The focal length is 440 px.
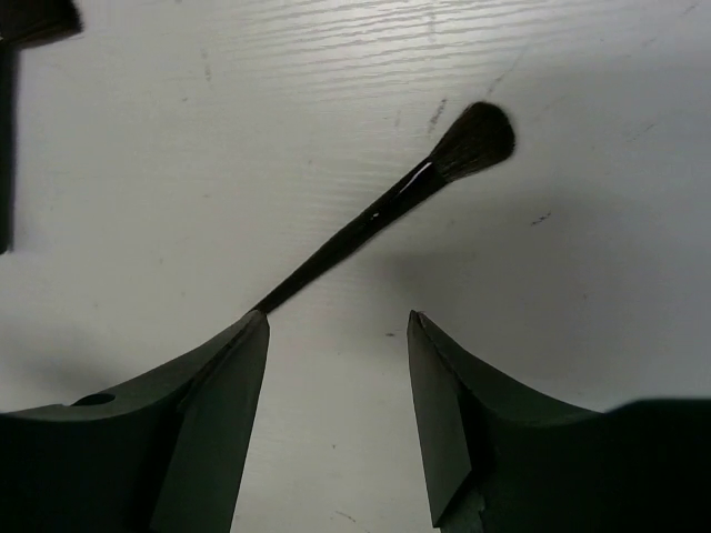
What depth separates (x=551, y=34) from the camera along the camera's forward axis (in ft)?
0.499

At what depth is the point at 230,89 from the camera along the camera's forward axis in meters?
0.196

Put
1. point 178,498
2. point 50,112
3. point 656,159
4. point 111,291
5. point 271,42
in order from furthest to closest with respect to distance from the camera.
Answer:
point 111,291 → point 50,112 → point 271,42 → point 656,159 → point 178,498

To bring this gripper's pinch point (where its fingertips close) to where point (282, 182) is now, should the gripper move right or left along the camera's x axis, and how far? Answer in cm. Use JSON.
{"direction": "left", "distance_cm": 2.9}

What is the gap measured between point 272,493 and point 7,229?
0.845ft

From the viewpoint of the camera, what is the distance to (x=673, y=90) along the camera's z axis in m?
0.149

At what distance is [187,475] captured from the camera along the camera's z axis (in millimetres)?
79

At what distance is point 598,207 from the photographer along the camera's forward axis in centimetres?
17.2

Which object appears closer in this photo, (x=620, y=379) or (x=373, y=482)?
(x=620, y=379)

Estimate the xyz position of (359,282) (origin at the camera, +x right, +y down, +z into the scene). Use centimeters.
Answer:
(0.2, 0.5, 22.0)

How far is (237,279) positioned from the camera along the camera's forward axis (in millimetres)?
242

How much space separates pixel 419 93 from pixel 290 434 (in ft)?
0.727

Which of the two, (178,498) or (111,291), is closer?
(178,498)

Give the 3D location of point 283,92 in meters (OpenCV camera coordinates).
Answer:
(-0.031, -0.079, 0.189)

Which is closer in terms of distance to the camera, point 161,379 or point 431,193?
point 161,379

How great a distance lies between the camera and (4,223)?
0.910ft

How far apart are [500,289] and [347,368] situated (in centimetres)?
9.7

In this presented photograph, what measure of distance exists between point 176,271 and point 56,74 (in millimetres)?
116

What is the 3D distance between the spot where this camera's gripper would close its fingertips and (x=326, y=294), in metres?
0.080

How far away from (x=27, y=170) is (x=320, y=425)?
234 mm

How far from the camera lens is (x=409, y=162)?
186 mm

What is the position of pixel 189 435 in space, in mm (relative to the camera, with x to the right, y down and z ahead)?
(-31, 30, 79)

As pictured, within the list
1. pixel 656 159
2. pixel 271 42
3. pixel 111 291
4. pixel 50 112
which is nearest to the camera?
pixel 656 159

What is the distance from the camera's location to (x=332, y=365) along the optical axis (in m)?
0.249

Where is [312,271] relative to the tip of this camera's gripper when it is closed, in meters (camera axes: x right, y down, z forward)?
(-0.016, -0.017, 0.074)

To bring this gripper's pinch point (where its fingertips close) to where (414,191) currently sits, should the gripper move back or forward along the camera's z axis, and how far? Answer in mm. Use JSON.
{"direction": "forward", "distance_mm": 41}
